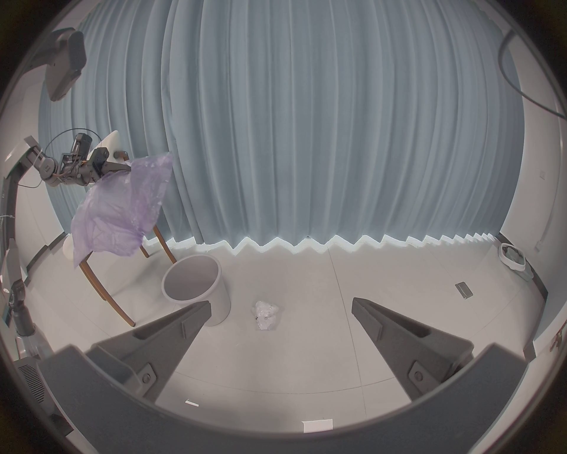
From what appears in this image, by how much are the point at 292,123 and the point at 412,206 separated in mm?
817

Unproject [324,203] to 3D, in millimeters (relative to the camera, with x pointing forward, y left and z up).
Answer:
(793, -225, 126)

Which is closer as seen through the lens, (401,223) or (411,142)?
(411,142)

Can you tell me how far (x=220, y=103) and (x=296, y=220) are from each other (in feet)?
2.285

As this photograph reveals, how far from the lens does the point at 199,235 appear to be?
3.008 feet

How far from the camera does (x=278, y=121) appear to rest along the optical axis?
0.606 meters

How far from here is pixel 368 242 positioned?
35.17 inches

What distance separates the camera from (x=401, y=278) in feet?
2.106

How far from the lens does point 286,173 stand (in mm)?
730

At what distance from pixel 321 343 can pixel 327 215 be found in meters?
0.607

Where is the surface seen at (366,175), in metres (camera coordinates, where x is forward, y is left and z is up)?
(0.669, -0.411, 0.254)

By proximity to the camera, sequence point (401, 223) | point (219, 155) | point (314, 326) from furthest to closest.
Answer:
point (401, 223) > point (219, 155) > point (314, 326)

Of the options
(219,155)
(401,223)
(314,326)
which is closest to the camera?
(314,326)

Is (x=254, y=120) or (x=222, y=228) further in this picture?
(x=222, y=228)

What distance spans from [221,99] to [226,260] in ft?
2.724

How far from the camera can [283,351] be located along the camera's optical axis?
443 millimetres

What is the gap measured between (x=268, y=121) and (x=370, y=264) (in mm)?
885

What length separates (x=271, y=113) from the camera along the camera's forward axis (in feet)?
1.976

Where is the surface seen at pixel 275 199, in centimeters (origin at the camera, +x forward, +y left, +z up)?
(84.7, 3.8, 15.7)

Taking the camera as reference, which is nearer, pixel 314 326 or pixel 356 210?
pixel 314 326

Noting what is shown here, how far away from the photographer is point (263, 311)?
542 mm

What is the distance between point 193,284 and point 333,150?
2.807 ft

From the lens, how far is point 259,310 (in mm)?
543
